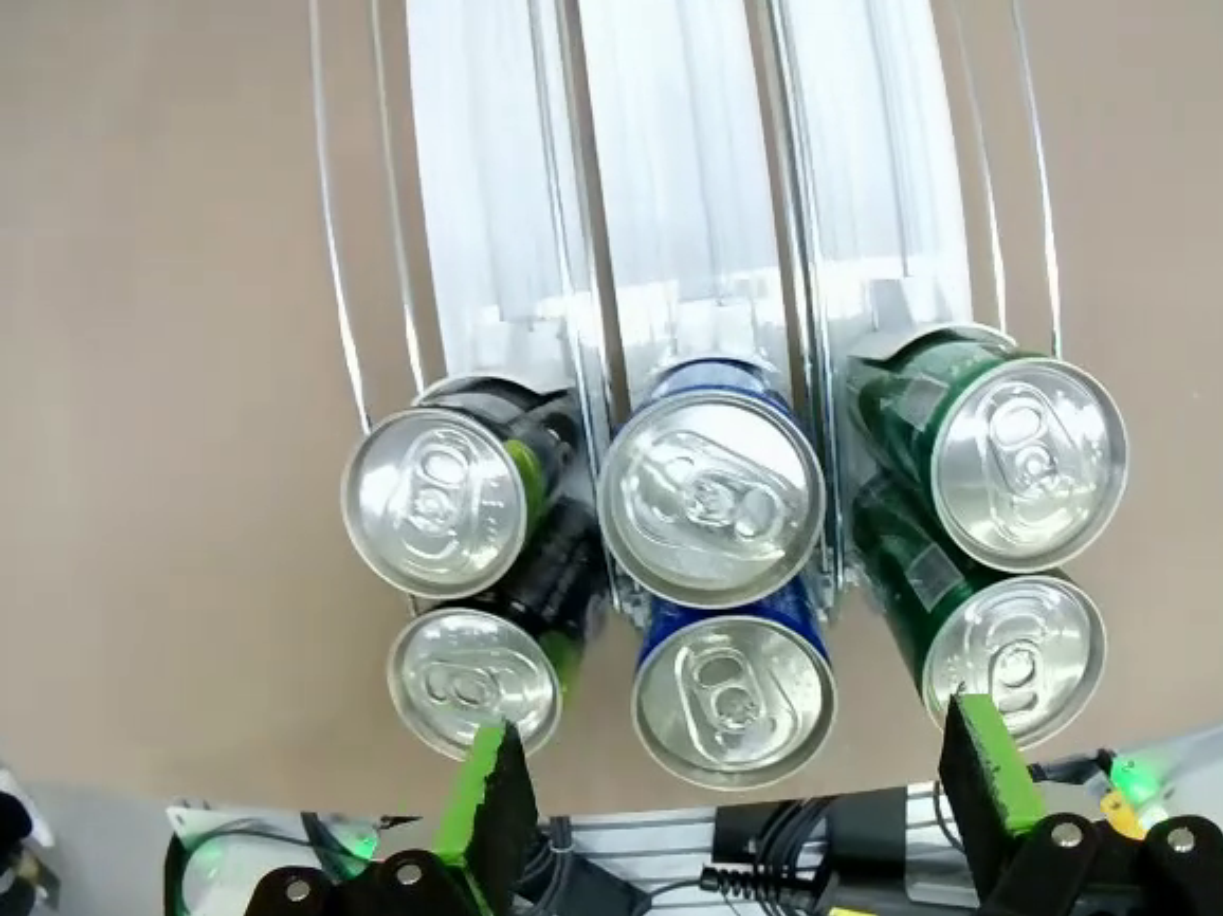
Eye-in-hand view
Side to side, the width of the can at pixel (712, 496) is about 5.1 cm.
As far as I can tell, the can at pixel (712, 496) is 17.1 cm from the camera.
